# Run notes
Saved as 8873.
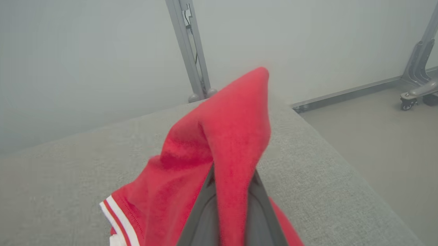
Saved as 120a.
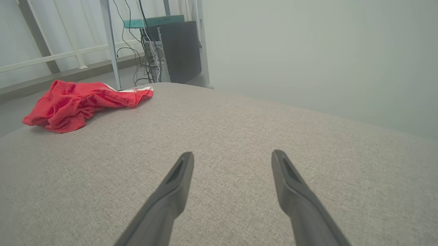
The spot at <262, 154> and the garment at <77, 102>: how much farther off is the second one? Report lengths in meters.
0.093 meters
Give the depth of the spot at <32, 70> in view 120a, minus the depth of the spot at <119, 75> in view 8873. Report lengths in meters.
1.009 meters
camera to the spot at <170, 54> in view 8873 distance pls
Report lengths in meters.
0.616 meters
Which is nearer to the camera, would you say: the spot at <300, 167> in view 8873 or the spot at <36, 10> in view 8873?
the spot at <300, 167> in view 8873
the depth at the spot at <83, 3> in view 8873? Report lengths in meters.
0.486 meters
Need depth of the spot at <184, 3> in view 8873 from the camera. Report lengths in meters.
0.539 meters
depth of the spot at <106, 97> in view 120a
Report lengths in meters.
0.395 meters
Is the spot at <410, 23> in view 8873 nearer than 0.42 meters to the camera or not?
no
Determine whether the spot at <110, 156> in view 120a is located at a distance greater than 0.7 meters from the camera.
no
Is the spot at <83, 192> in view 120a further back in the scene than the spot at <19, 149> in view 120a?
no
